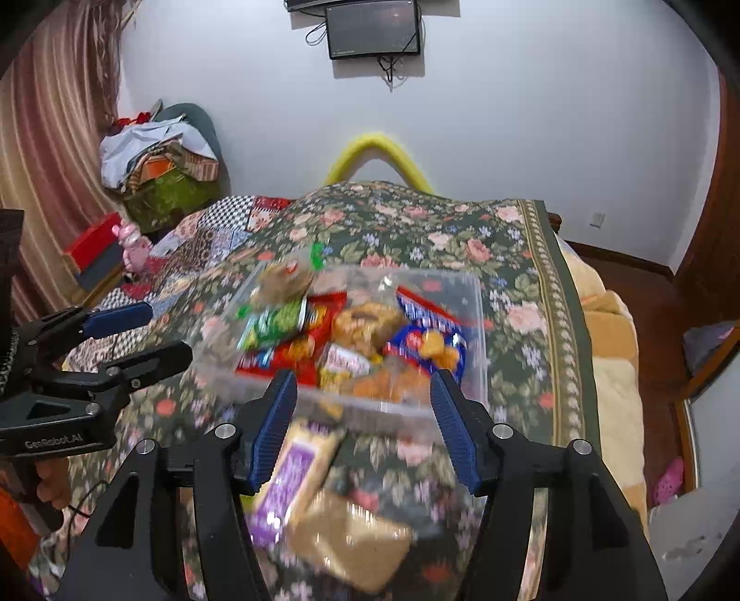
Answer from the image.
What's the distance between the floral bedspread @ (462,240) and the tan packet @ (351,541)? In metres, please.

They're about 0.44 metres apart.

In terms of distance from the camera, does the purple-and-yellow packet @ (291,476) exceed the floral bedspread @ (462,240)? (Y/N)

N

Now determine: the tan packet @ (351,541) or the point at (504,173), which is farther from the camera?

I'd go with the point at (504,173).

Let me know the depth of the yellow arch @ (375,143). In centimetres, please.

It's 118 centimetres away.

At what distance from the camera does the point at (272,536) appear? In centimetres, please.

Approximately 15 centimetres.

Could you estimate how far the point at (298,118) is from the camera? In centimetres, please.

Roughly 116 centimetres from the viewpoint.

